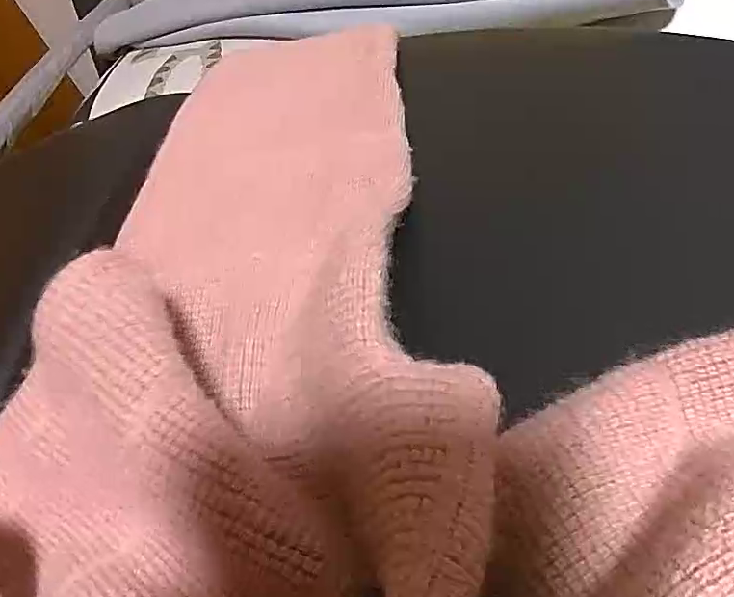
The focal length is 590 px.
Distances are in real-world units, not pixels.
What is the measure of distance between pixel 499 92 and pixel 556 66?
0.036 metres

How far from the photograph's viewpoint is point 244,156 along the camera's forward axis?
0.255m

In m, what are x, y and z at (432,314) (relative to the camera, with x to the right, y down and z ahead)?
(0.022, 0.005, 0.196)

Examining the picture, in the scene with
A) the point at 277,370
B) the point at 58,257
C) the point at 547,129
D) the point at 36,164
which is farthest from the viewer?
the point at 36,164

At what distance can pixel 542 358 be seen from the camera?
0.569 feet

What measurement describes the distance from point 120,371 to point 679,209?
7.41 inches

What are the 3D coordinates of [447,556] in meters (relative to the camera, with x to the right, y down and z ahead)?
(0.014, 0.046, 0.100)

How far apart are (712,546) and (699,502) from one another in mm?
12

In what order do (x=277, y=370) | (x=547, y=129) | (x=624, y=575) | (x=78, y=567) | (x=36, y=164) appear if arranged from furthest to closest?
(x=36, y=164) > (x=547, y=129) > (x=277, y=370) > (x=78, y=567) > (x=624, y=575)

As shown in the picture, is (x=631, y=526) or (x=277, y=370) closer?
(x=631, y=526)

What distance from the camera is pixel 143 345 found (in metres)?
0.147

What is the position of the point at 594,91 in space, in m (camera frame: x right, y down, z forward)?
(0.100, -0.101, 0.251)

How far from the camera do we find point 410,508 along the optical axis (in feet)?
0.360

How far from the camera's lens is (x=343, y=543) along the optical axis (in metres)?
0.121

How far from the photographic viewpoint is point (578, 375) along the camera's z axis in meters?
0.166

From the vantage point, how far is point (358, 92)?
277 millimetres

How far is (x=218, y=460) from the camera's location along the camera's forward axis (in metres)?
0.131

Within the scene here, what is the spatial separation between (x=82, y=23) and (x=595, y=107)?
0.883 m

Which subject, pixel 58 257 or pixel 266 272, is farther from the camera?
pixel 58 257

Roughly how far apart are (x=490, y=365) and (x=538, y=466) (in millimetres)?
60

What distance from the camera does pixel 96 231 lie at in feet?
1.023

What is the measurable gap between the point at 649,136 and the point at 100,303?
21.1cm
